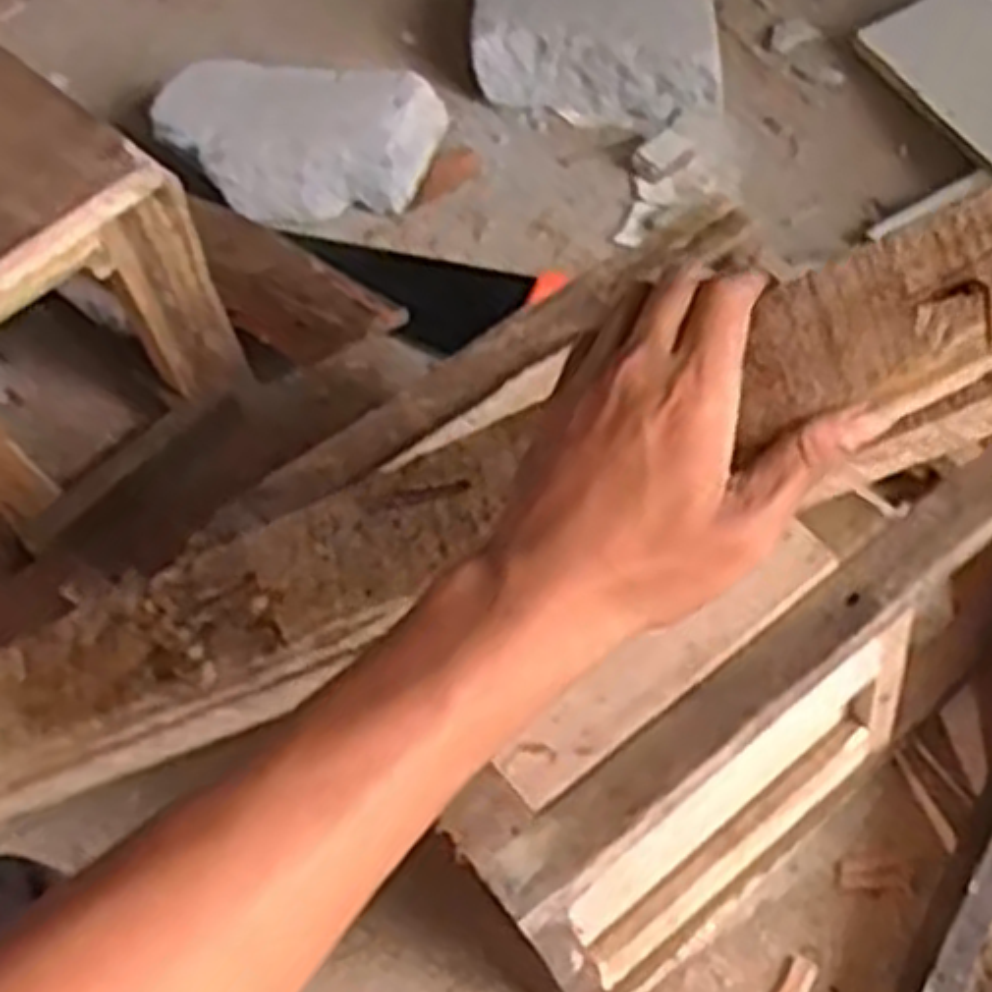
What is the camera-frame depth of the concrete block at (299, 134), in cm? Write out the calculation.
Opposite edges: (150, 110), (448, 129)
Real span parallel to the image plane ≈ 24.2 cm
Apparent span = √((448 − 150)² + (129 − 110)²) = 299 px
Focal length ≈ 1370 px
Distance = focal length × real span ÷ apparent span = 1370 × 24.2 ÷ 299 = 110.9 cm
